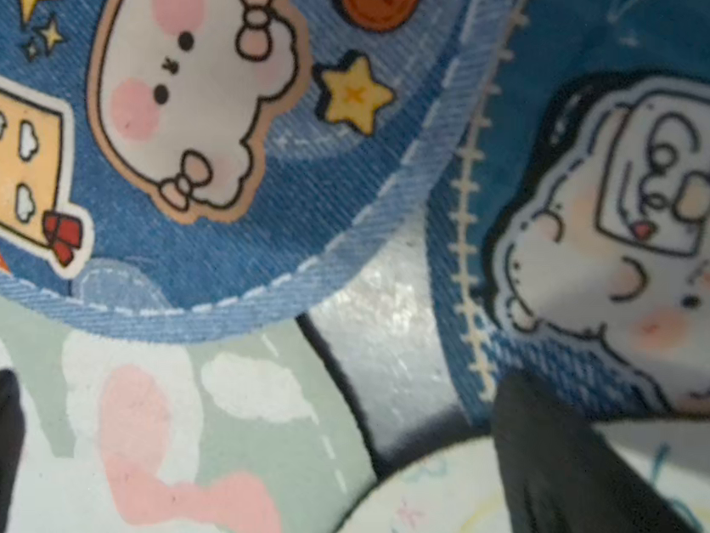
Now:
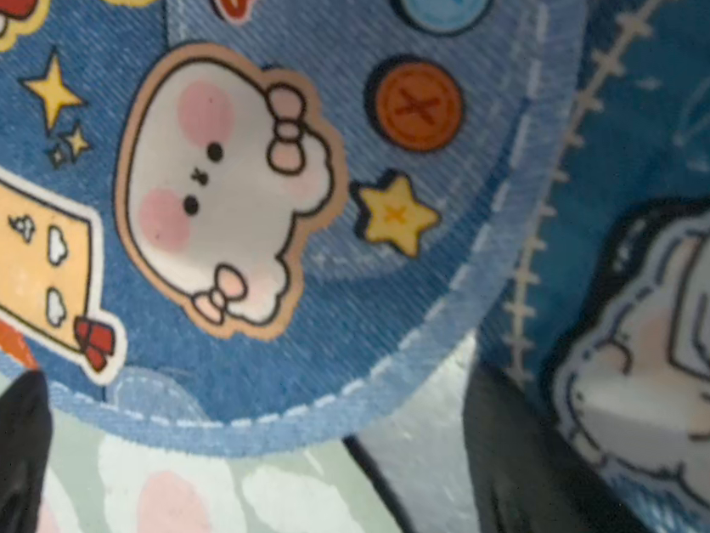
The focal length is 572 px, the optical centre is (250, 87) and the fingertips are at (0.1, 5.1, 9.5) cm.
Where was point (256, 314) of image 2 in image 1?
[220, 198]
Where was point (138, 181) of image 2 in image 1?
[111, 72]
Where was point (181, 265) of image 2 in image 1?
[149, 154]
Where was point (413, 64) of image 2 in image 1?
out of view
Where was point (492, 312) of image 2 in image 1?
[439, 186]
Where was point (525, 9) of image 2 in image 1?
out of view
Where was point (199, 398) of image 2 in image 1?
[162, 285]
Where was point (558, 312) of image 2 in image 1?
[500, 186]
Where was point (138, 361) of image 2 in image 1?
[104, 252]
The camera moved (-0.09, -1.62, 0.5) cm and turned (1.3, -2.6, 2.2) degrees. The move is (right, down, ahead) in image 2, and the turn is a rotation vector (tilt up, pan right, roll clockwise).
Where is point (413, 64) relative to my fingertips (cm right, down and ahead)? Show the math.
In image 1: out of view, so can't triangulate
Estimated depth ≈ 8.6 cm
Right of the camera = (x − centre x) × depth / focal length = (413 − 250) × 8.6 / 572 = 2.5 cm
Down from the camera = (y − centre y) × depth / focal length = (64 − 87) × 8.6 / 572 = -0.3 cm
From the fingertips = (right, down, depth) − fingertips = (2.5, -0.3, 8.6) − (0.1, 5.1, 9.5) = (2.4, -5.4, -0.9) cm
Is that point where the fingertips would close? no
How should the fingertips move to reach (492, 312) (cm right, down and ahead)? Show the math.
In image 1: (439, 186)
Lens distortion: small
Without the rotation = (439, 186) rotated by (-1.3, 2.6, -2.2) degrees = (473, 193)
Parallax in y = 193 − 312 = -119 px
Pixels from centre = 193 − 87 = 106 px
Depth = (focal length × move down − pixels from centre × move ahead) / parallax = (572 × (-1.62) − 106 × 0.5) / (-119) = (-926.64 − 53) / (-119) = -979.64 / (-119) = 8.2 cm
Right of the camera ≈ 3.5 cm
Down from the camera ≈ 3.0 cm
From the fingertips = (right, down, depth) − fingertips = (3.5, 3.0, 8.2) − (0.1, 5.1, 9.5) = (3.4, -2.1, -1.3) cm
Is that point where the fingertips would close? no
